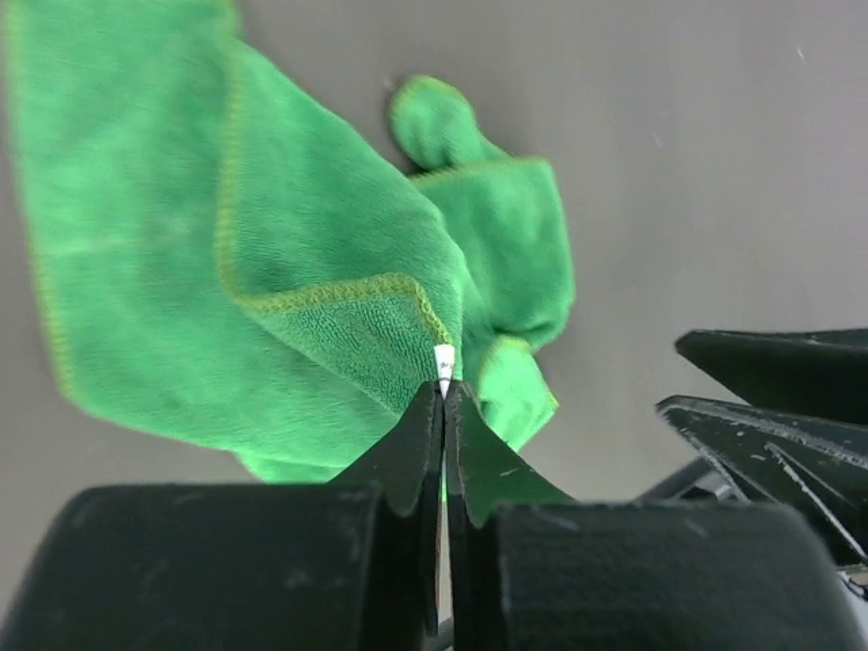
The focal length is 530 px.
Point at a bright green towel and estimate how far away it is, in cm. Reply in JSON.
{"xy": [251, 285], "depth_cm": 19.6}
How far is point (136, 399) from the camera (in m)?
0.22
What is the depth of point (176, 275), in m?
0.22
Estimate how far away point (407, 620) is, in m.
0.06
